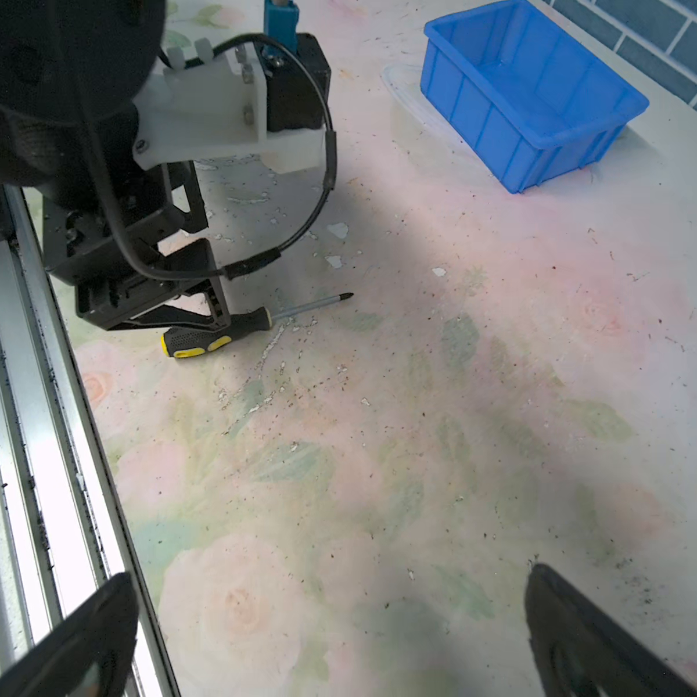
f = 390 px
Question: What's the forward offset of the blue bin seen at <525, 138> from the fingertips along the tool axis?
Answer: roughly 32.8 centimeters

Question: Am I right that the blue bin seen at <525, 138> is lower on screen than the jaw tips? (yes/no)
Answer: no

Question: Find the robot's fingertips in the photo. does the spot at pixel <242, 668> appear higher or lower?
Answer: lower

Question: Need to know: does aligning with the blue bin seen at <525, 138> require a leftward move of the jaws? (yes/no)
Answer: no

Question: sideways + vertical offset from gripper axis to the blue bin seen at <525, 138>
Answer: 18.5 centimeters right; 9.5 centimeters up

